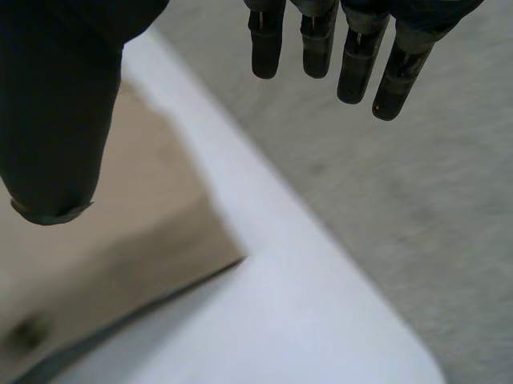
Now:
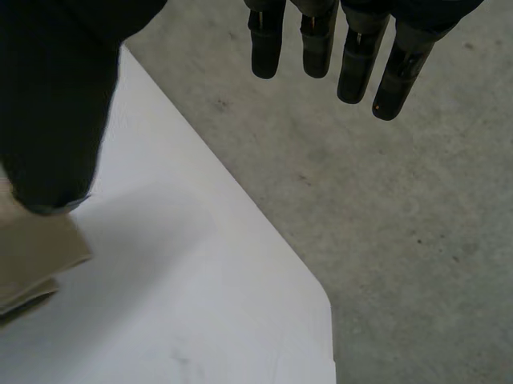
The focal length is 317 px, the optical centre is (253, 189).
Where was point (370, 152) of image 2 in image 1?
[484, 214]
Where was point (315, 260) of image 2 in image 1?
[422, 326]
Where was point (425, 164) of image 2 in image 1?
out of view
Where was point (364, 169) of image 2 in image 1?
[477, 231]
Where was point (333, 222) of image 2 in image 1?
[443, 286]
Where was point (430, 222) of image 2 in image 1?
out of view
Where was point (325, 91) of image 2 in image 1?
[427, 152]
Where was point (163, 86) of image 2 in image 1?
[263, 153]
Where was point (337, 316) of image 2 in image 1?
out of view
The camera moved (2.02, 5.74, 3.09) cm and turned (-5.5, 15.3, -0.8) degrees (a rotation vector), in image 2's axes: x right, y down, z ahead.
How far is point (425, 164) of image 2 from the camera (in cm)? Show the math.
Match in image 1: out of view, so can't triangulate
Depth ≈ 55.0 cm
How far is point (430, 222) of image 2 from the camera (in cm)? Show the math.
Match in image 1: out of view, so can't triangulate
Depth ≈ 57.8 cm
